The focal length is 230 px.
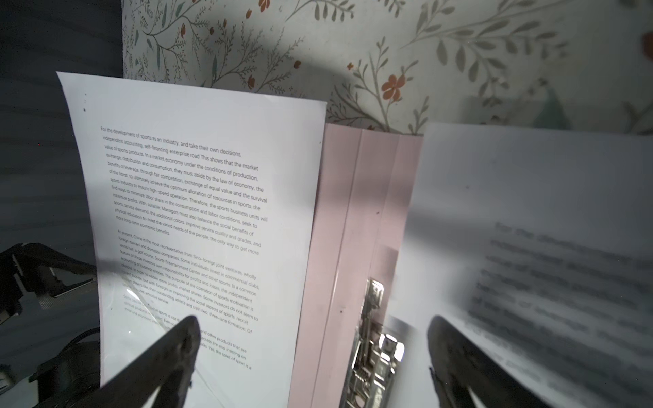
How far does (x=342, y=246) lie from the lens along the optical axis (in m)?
0.15

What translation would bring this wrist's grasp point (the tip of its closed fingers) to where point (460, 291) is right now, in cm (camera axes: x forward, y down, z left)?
(1.4, -0.9, -6.9)

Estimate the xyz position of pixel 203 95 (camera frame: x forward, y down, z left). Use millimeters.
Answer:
(148, -63, 73)

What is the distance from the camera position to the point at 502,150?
96mm

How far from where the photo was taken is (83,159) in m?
0.19

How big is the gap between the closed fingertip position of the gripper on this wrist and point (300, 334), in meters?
0.09

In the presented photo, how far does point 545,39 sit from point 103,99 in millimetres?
258

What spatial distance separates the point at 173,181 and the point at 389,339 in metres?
0.18

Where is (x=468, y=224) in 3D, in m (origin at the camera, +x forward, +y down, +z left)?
(0.105, 0.011, -0.070)

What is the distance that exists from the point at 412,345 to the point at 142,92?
22.7cm

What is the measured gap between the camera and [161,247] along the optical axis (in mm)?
191

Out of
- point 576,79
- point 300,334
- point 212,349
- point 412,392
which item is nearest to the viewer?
point 576,79

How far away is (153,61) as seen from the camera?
37.4 centimetres

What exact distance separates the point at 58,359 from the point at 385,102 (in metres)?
0.57

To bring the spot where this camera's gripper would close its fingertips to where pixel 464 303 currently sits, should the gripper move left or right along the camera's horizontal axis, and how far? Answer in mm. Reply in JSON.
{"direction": "right", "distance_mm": 71}

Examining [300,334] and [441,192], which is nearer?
[441,192]

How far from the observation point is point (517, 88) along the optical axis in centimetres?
9.2

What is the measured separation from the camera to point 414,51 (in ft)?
0.38

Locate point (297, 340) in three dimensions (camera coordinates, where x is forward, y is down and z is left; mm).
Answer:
(170, 98, 14)

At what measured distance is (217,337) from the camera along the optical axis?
0.19 metres

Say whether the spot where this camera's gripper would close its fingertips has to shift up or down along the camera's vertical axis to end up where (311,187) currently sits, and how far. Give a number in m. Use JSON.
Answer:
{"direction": "up", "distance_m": 0.057}

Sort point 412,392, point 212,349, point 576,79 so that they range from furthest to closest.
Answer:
point 212,349 > point 412,392 > point 576,79

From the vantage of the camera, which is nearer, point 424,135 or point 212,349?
point 424,135

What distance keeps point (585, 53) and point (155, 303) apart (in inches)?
11.95

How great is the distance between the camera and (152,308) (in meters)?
0.21

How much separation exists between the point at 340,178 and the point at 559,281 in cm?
10.4

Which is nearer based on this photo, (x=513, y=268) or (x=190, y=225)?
(x=513, y=268)
